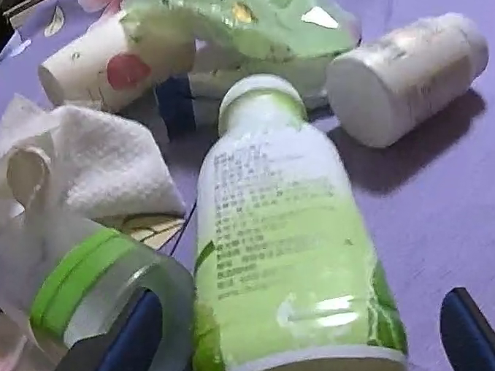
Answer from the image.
What's the minimum gripper opening that fits around the small white jar @ (398, 79) (m)?
0.042 meters.
From this vantage point, how far off is the small white jar @ (398, 79) (m)?
0.182 meters.
